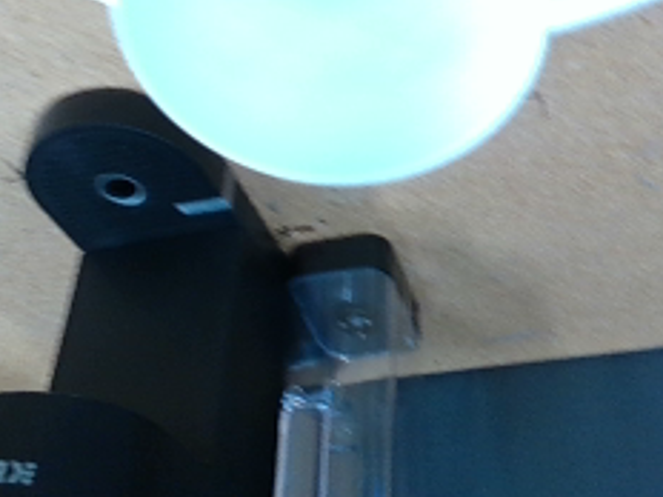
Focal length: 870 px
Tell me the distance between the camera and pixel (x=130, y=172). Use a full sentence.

From the lens, pixel (x=130, y=172) is about 53.1 cm away.

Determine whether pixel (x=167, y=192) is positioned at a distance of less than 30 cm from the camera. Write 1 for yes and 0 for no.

0

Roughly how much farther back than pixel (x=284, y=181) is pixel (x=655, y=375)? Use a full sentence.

In this image, pixel (x=655, y=375) is behind pixel (x=284, y=181) by roughly 13.9 cm.

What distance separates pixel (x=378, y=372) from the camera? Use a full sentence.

Pixel (x=378, y=372) has a depth from the camera of 56.6 cm.

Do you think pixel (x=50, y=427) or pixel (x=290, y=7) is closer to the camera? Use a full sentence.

The nearer to the camera, of pixel (x=50, y=427) and pixel (x=290, y=7), is pixel (x=290, y=7).

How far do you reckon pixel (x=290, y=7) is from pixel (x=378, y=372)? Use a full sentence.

From pixel (x=290, y=7) to pixel (x=378, y=372) it is 39.4 cm.

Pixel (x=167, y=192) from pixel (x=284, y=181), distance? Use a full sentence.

As the crow flies, pixel (x=167, y=192) to pixel (x=284, y=181) is 7.9 cm.

